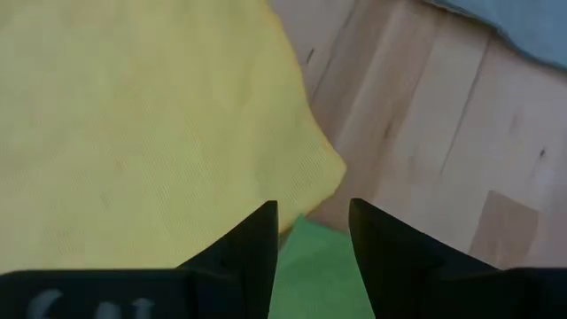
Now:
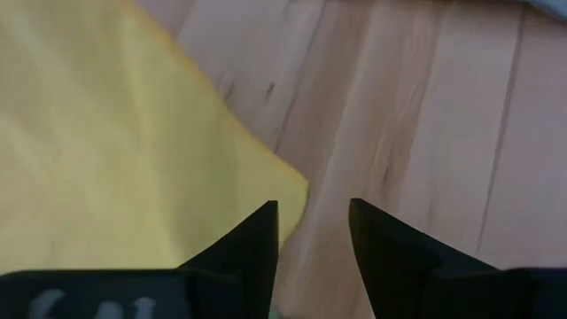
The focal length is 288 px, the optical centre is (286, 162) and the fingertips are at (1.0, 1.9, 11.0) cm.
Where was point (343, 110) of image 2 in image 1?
[363, 81]
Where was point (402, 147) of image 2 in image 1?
[399, 115]
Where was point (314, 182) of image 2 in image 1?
[335, 132]
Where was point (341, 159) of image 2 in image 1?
[356, 118]
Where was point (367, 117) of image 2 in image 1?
[379, 89]
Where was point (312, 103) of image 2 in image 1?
[341, 71]
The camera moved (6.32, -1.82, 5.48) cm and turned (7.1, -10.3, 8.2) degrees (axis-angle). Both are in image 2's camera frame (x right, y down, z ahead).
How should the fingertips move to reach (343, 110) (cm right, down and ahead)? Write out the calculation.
Same point in image 1: (363, 81)
Lens distortion: small
Corrected for the turn = (363, 81) rotated by (-7.1, 10.3, -8.2) degrees = (408, 100)
Shift in x = 408 - 343 = 65 px
Pixels from centre = 408 - 286 = 122 px
Depth = (focal length * move right - pixels from centre * move ahead) / shift = (288 * 6.32 - 122 * 5.48) / 65 = (1820.16 - 668.56) / 65 = 1151.6 / 65 = 17.7 cm
Right of the camera = (x - centre x) * depth / focal length = (343 - 286) * 17.7 / 288 = 3.5 cm
Down from the camera = (y - centre y) * depth / focal length = (110 - 162) * 17.7 / 288 = -3.2 cm
From the fingertips = (right, down, depth) - fingertips = (3.5, -3.2, 17.7) - (1.0, 1.9, 11.0) = (2.5, -5.1, 6.7) cm
Between the fingers? no
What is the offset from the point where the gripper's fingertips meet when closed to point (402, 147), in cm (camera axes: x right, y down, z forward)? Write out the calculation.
Same point in image 1: (399, 115)
Lens distortion: small
Corrected for the turn = (399, 115) rotated by (-7.1, 10.3, -8.2) degrees = (455, 128)
Shift in x = 455 - 402 = 53 px
Pixels from centre = 455 - 286 = 169 px
Depth = (focal length * move right - pixels from centre * move ahead) / shift = (288 * 6.32 - 169 * 5.48) / 53 = (1820.16 - 926.12) / 53 = 894.04 / 53 = 16.9 cm
Right of the camera = (x - centre x) * depth / focal length = (402 - 286) * 16.9 / 288 = 6.8 cm
Down from the camera = (y - centre y) * depth / focal length = (147 - 162) * 16.9 / 288 = -0.9 cm
From the fingertips = (right, down, depth) - fingertips = (6.8, -0.9, 16.9) - (1.0, 1.9, 11.0) = (5.8, -2.8, 5.9) cm
Between the fingers? no
